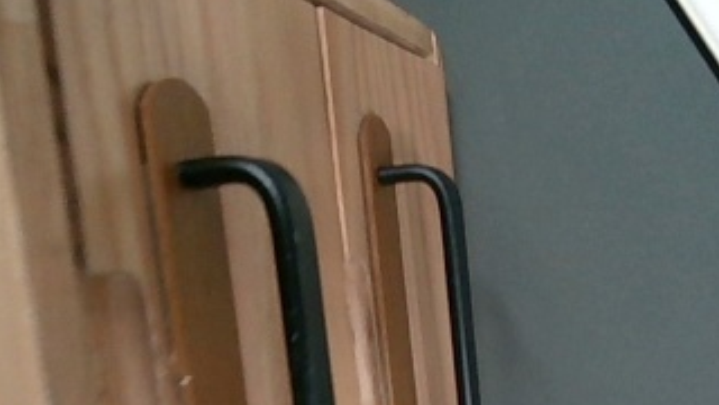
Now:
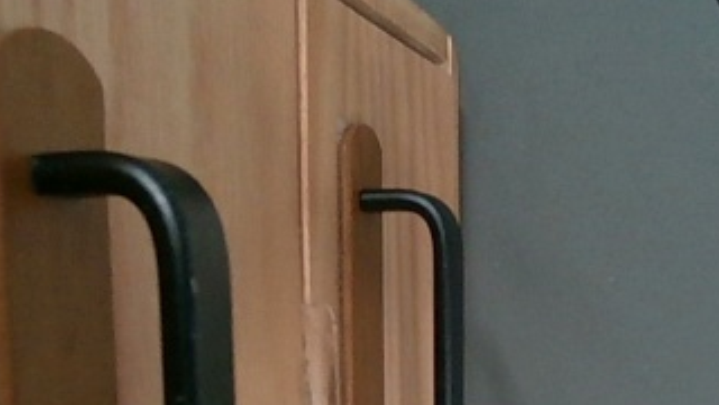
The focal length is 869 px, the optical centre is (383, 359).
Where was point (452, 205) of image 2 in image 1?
[449, 173]
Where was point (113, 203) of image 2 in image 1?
[224, 191]
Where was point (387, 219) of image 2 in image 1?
[399, 189]
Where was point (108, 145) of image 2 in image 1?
[216, 151]
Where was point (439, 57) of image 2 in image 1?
[425, 51]
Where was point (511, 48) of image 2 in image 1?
[485, 36]
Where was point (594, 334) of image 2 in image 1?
[576, 270]
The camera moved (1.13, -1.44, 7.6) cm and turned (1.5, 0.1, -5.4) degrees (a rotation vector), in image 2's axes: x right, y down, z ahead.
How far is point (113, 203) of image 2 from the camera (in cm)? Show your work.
Match in image 1: (224, 191)
Lens distortion: small
Corrected for the turn = (224, 191) rotated by (-1.5, -0.1, 5.4) degrees = (239, 200)
Disparity in x = 239 − 113 = 126 px
Pixels from centre = 239 − 383 = -144 px
Depth = (focal length × move right − pixels from centre × move ahead) / disparity = (869 × 1.13 − (-144) × 7.6) / 126 = (981.97 − (-1094.4)) / 126 = 2076.37 / 126 = 16.5 cm
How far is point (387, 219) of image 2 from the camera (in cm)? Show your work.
Match in image 1: (399, 189)
Lens distortion: small
Corrected for the turn = (399, 189) rotated by (-1.5, -0.1, 5.4) degrees = (412, 215)
Disparity in x = 412 − 387 = 25 px
Pixels from centre = 412 − 383 = 29 px
Depth = (focal length × move right − pixels from centre × move ahead) / disparity = (869 × 1.13 − 29 × 7.6) / 25 = (981.97 − 220.4) / 25 = 761.57 / 25 = 30.5 cm
